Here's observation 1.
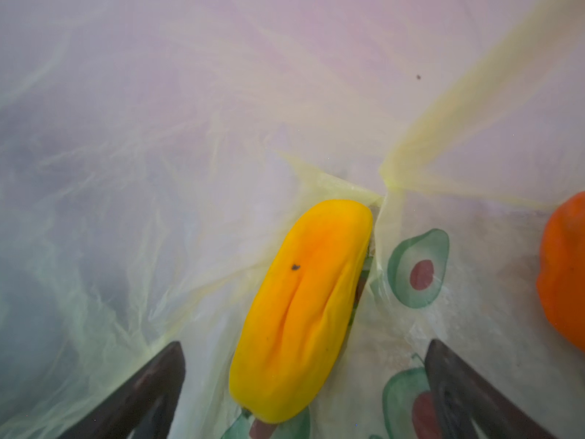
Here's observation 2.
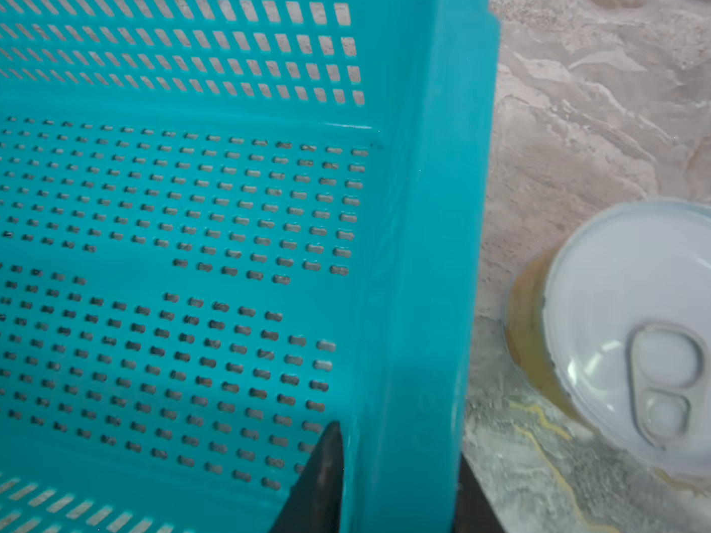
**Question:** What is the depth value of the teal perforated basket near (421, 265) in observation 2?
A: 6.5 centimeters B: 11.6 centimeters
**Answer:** A: 6.5 centimeters

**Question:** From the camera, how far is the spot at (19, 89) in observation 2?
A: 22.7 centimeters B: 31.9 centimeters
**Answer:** A: 22.7 centimeters

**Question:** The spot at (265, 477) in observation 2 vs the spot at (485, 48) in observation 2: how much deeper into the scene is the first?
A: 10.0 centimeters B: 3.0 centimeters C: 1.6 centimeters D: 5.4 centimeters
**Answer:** A: 10.0 centimeters

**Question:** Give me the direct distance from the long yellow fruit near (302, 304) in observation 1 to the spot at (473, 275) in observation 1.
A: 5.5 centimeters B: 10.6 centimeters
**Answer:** B: 10.6 centimeters

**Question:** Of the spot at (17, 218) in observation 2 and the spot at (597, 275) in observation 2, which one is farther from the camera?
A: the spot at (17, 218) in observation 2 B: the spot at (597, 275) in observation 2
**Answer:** A: the spot at (17, 218) in observation 2

